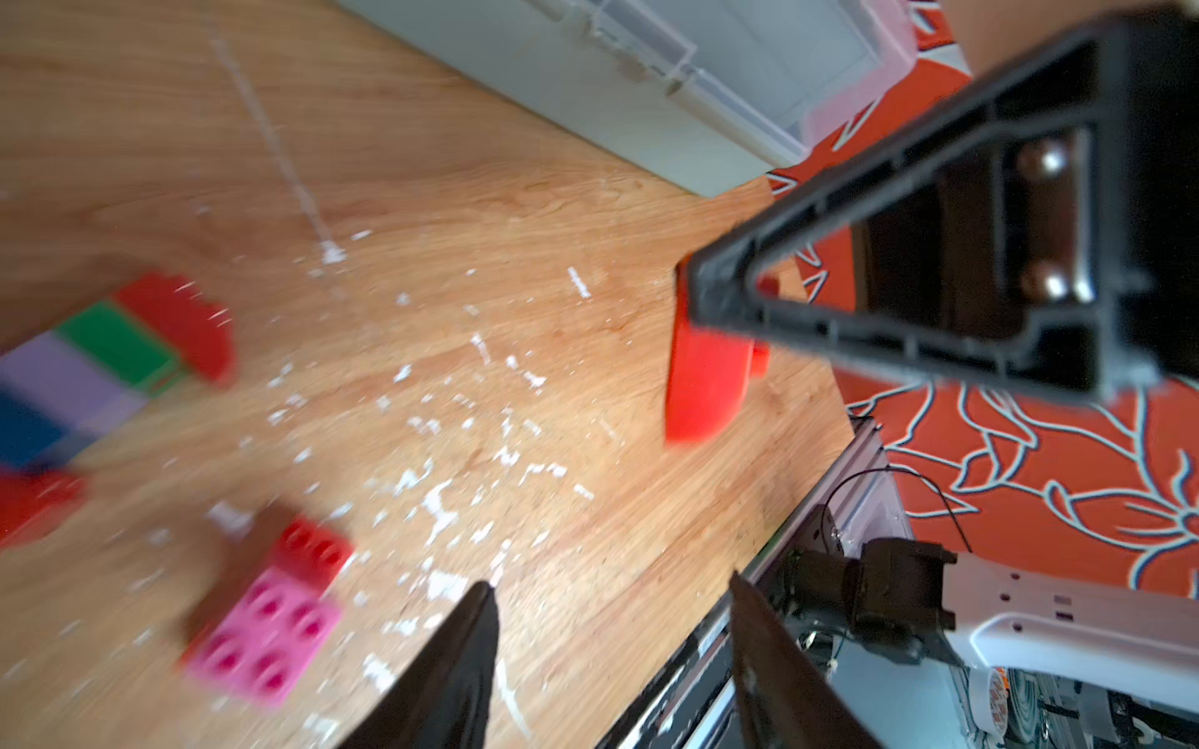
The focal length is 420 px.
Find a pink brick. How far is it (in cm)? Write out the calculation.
Position in the image: (251, 656)
Opposite edges: (226, 615), (305, 669)
Apparent size = √((305 − 226)² + (669 − 615)²) = 96 px
Physical size ≈ 4.1 cm
Depth = focal length × physical size ÷ apparent size = 420 × 4.1 ÷ 96 = 17.9 cm
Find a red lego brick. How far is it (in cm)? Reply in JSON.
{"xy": [160, 300], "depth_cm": 17.9}
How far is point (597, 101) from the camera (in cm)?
33.5
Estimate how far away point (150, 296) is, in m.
0.18
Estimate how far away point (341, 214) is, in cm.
25.3
